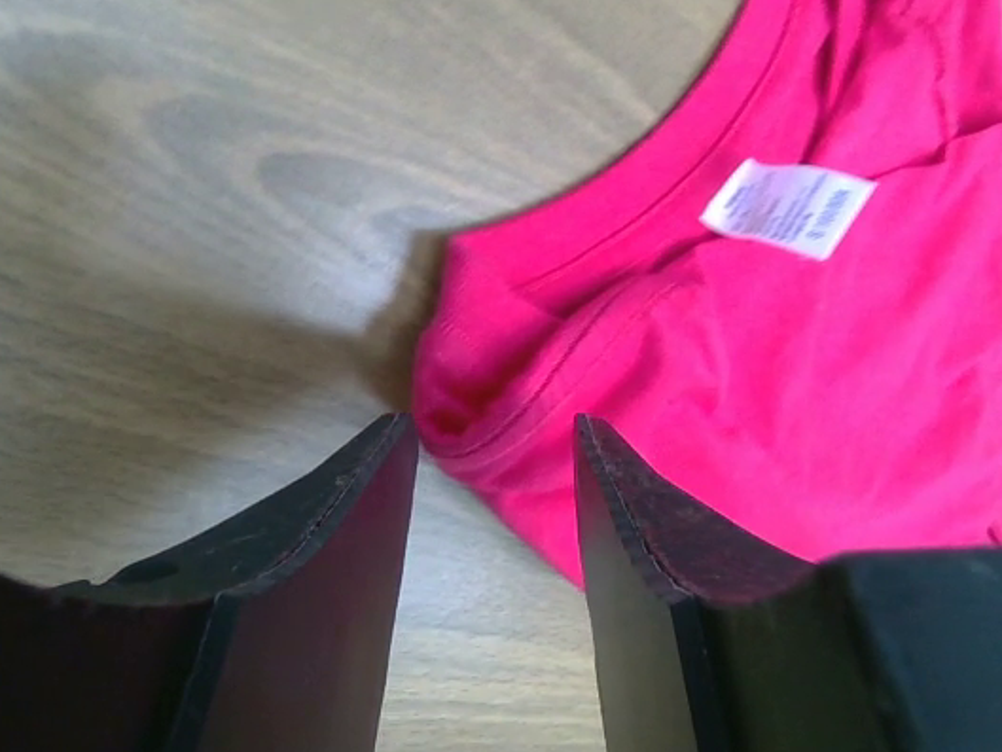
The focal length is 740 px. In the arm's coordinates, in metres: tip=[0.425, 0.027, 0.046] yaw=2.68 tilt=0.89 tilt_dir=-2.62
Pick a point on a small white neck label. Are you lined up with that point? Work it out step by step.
Small white neck label: pixel (796, 209)
Going straight down, the gripper lands at: (460, 413)
Offset right in the image ≈ 0.093 m
Offset up in the image ≈ 0.043 m
Image right, in the arm's axes = (cos(yaw), sin(yaw)) = (cos(2.68), sin(2.68)) = (-0.895, 0.445)
Image up, in the arm's axes = (-sin(yaw), cos(yaw)) = (-0.445, -0.895)
Move = offset right · image right + offset up · image up = 0.093 · (-0.895, 0.445) + 0.043 · (-0.445, -0.895) = (-0.102, 0.003) m
Target = tip + move = (0.425, 0.027) + (-0.102, 0.003) = (0.323, 0.030) m
Length of the move = √((-0.102)² + 0.003²) = 0.102 m
Lined up (within 0.02 m)? 0.102 ≥ 0.02, so no
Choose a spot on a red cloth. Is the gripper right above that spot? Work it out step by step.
Red cloth: pixel (877, 394)
Going straight down, the gripper lands at: (460, 413)
Offset right in the image ≈ 0.174 m
Offset up in the image ≈ -0.023 m (as if seen from straight overhead; perspective puts the point's pixel above the landing spot)
Image right, in the arm's axes = (cos(yaw), sin(yaw)) = (cos(2.68), sin(2.68)) = (-0.895, 0.445)
Image up, in the arm's axes = (-sin(yaw), cos(yaw)) = (-0.445, -0.895)
Move = offset right · image right + offset up · image up = 0.174 · (-0.895, 0.445) + (-0.023) · (-0.445, -0.895) = (-0.145, 0.098) m
Target = tip + move = (0.425, 0.027) + (-0.145, 0.098) = (0.280, 0.125) m
Length of the move = √((-0.145)² + 0.098²) = 0.175 m
Lined up (within 0.02 m)? 0.175 ≥ 0.02, so no
